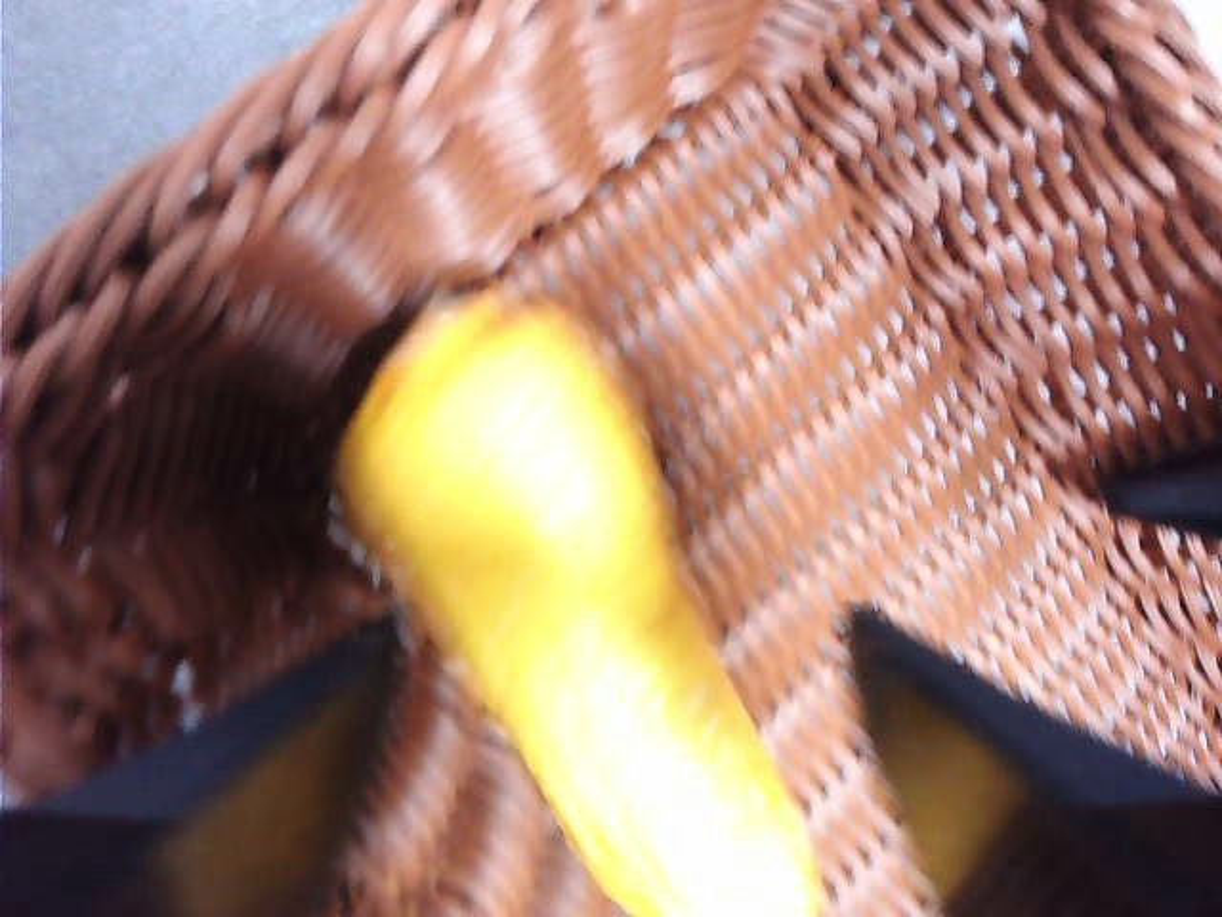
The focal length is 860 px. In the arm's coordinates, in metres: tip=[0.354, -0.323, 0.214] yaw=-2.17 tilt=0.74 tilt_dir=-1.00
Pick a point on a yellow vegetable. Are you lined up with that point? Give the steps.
Yellow vegetable: at (552, 631)
Going straight down, the gripper lands at: (508, 674)
Error right in the picture ≈ 0.009 m
Error up in the picture ≈ 0.010 m
Picture right, in the arm's axes = (cos(yaw), sin(yaw)) = (cos(-2.17), sin(-2.17)) = (-0.564, -0.826)
Picture up, in the arm's axes = (-sin(yaw), cos(yaw)) = (0.826, -0.564)
Move = error right × picture right + error up × picture up = 0.009 × (-0.564, -0.826) + 0.010 × (0.826, -0.564) = (0.003, -0.013) m
New position = tip + move = (0.354, -0.323) + (0.003, -0.013) = (0.357, -0.336) m
Distance to move = √(0.003² + (-0.013)²) = 0.013 m
Lined up (within 0.02 m)? 0.013 < 0.02, so yes
